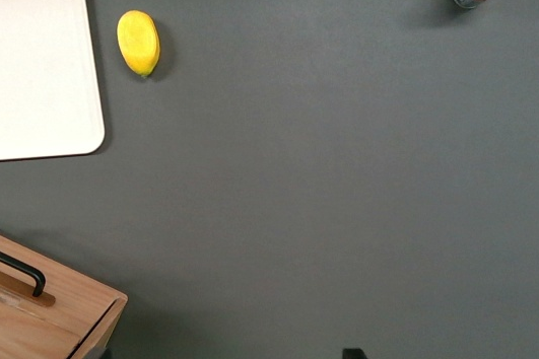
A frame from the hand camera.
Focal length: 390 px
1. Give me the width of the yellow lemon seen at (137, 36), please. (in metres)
0.053
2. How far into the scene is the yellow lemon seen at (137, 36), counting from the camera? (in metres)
0.531
